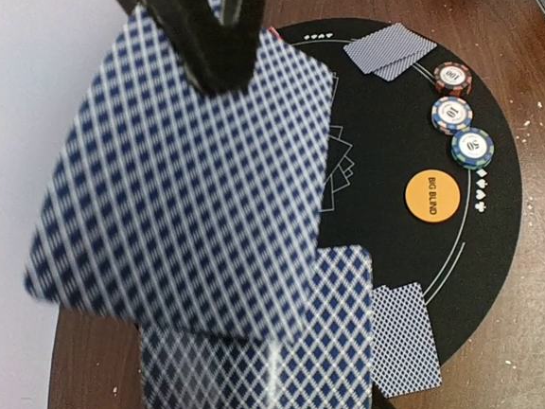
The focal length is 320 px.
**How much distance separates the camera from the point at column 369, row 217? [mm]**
271 mm

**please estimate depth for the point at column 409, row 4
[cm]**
35.5 cm

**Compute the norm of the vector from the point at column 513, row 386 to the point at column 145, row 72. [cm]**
29.0 cm

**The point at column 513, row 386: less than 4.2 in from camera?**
No

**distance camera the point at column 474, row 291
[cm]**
21.0 cm

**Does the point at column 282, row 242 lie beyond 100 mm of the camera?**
No

